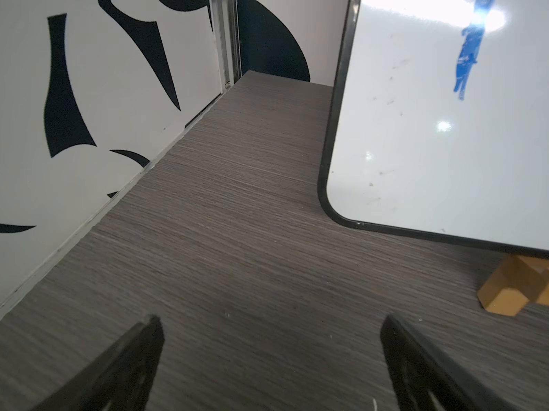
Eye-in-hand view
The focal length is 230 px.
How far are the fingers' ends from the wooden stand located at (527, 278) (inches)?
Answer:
6.3
